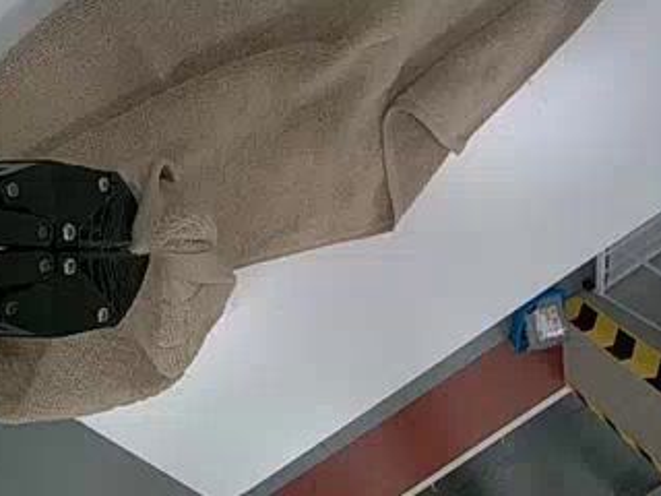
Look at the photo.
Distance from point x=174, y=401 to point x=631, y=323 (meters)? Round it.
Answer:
It's about 2.23 m.
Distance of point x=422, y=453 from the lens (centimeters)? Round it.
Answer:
Its depth is about 251 cm.
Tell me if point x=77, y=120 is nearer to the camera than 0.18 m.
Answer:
No
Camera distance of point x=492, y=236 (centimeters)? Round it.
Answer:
It's roughly 48 cm from the lens.
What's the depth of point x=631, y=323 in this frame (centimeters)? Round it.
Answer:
That's 207 cm.
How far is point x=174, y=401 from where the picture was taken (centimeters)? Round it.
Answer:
Around 42 cm.
